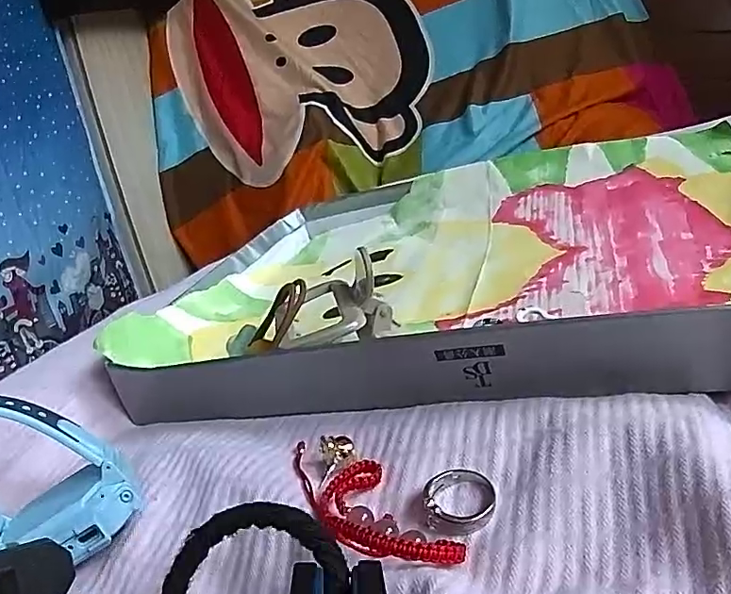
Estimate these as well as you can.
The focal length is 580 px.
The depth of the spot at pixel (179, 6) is 4 ft.
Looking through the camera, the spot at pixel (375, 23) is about 5 ft away.
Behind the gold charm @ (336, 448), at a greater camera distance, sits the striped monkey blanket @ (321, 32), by 4 ft.
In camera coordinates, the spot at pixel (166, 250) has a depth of 5 ft.
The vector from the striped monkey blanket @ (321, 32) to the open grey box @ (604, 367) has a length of 5 ft.
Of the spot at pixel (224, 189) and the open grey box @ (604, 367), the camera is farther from the spot at pixel (224, 189).
